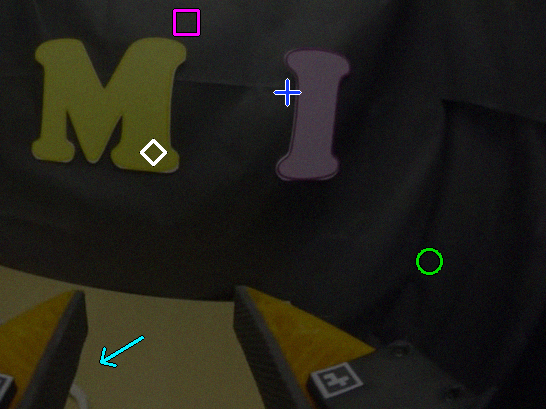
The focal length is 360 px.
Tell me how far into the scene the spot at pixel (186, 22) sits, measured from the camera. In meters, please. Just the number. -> 0.650
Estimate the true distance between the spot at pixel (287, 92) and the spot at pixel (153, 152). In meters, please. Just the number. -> 0.317
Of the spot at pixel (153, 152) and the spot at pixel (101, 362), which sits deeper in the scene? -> spot at pixel (153, 152)
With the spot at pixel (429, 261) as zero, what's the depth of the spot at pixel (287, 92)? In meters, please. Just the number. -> -0.198
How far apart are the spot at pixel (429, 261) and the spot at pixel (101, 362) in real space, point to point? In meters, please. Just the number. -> 0.832
